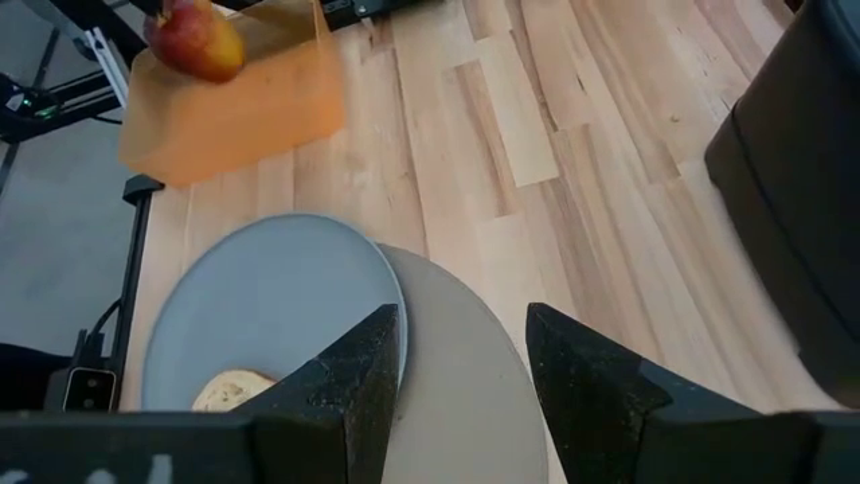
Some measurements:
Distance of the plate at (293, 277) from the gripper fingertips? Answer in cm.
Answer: Approx. 35.1 centimetres
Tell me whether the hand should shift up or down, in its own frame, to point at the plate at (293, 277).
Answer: Down
